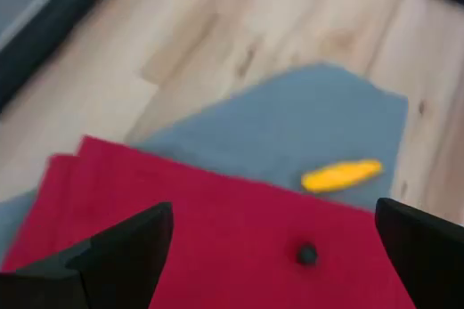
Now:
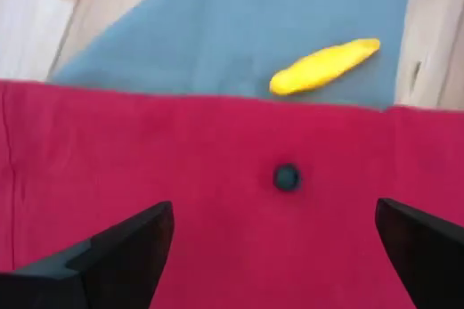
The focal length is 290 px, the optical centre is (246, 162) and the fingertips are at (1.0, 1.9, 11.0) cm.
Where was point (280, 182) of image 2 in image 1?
[303, 257]
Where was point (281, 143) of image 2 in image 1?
[305, 227]
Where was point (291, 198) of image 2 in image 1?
[309, 271]
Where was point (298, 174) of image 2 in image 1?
[317, 254]
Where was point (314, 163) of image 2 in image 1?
[330, 248]
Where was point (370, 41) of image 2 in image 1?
[375, 163]
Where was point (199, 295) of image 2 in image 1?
out of view
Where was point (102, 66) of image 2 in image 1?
[177, 142]
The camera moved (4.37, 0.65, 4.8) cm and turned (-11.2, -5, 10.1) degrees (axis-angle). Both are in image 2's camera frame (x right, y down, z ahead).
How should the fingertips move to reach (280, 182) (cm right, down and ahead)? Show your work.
Same point in image 1: (303, 257)
Lens distortion: small
Corrected for the turn = (303, 257) rotated by (11.2, 5, -10.1) degrees = (338, 186)
Parallax in x = 338 - 280 = 58 px
Pixels from centre = 338 - 246 = 92 px
Depth = (focal length * move right - pixels from centre * move ahead) / parallax = (290 * 4.37 - 92 * 4.8) / 58 = (1267.3 - 441.6) / 58 = 825.7 / 58 = 14.2 cm
Right of the camera = (x - centre x) * depth / focal length = (280 - 246) * 14.2 / 290 = 1.7 cm
Down from the camera = (y - centre y) * depth / focal length = (182 - 162) * 14.2 / 290 = 1.0 cm
Offset = (right, down, depth) - fingertips = (1.7, 1.0, 14.2) - (1.0, 1.9, 11.0) = (0.7, -0.9, 3.2) cm
Is that point where the fingertips would close? no
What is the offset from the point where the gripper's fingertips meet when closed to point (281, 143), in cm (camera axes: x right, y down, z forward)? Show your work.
Same point in image 1: (305, 227)
Lens distortion: small
Corrected for the turn = (305, 227) rotated by (11.2, 5, -10.1) degrees = (336, 157)
Parallax in x = 336 - 281 = 55 px
Pixels from centre = 336 - 246 = 90 px
Depth = (focal length * move right - pixels from centre * move ahead) / parallax = (290 * 4.37 - 90 * 4.8) / 55 = (1267.3 - 432) / 55 = 835.3 / 55 = 15.2 cm
Right of the camera = (x - centre x) * depth / focal length = (281 - 246) * 15.2 / 290 = 1.8 cm
Down from the camera = (y - centre y) * depth / focal length = (143 - 162) * 15.2 / 290 = -1.0 cm
Offset = (right, down, depth) - fingertips = (1.8, -1.0, 15.2) - (1.0, 1.9, 11.0) = (0.8, -2.9, 4.2) cm
Is that point where the fingertips would close? no
